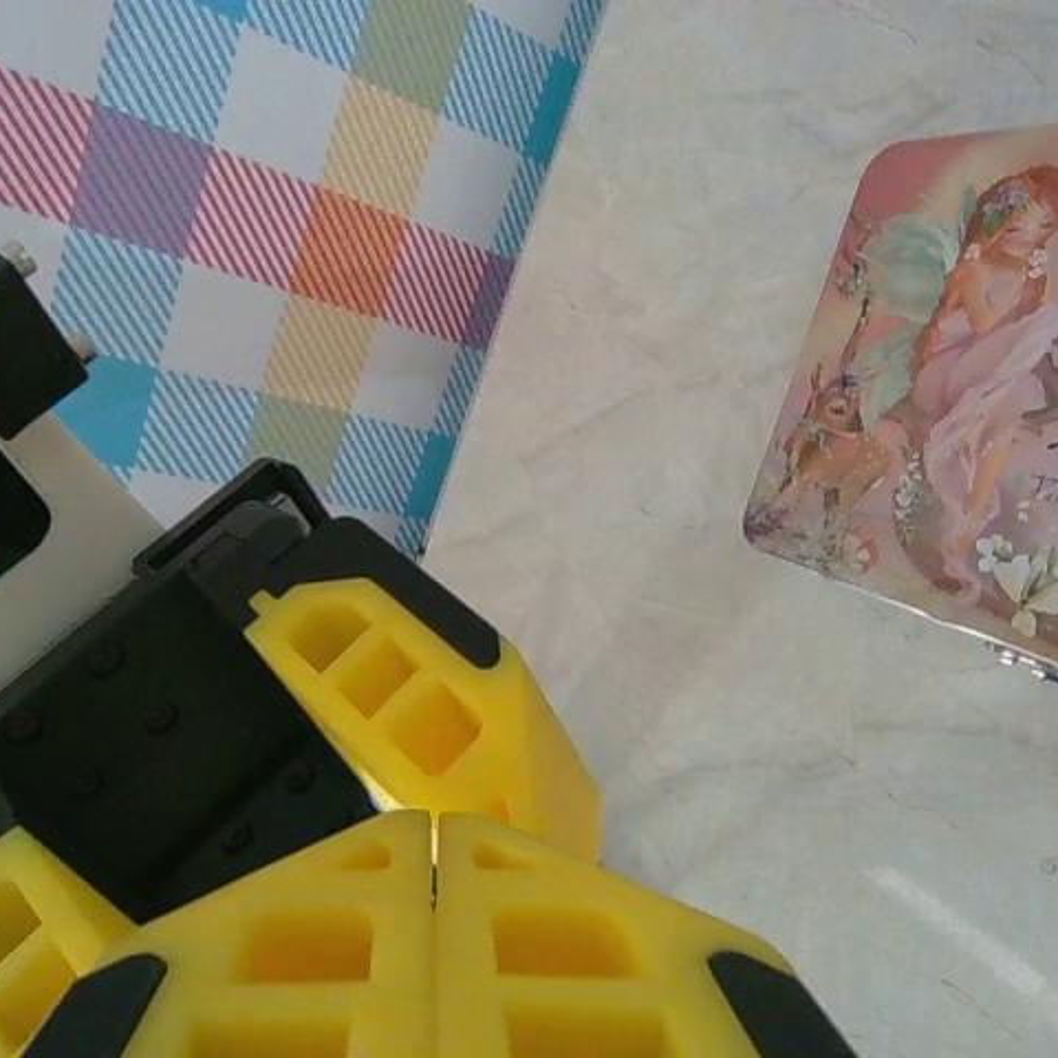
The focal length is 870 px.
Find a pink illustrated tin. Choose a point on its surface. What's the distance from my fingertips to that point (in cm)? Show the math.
Where the fingertips would meet: at (433, 858), depth: about 9.3 cm
Pink illustrated tin: at (951, 461), depth: about 31.8 cm
Forward = object depth - fingertip depth = 31.8 - 9.3 = 22.5 cm
Right of the fingertips: about 19.5 cm
Down from the fingertips: about -6.1 cm
Straight-line distance = sqrt(forward^2 + right^2 + down^2) = sqrt(22.5^2 + 19.5^2 + (-6.1)^2) = 30.4 cm
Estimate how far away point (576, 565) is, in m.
0.612
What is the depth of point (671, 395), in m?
0.557
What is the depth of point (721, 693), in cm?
49.2
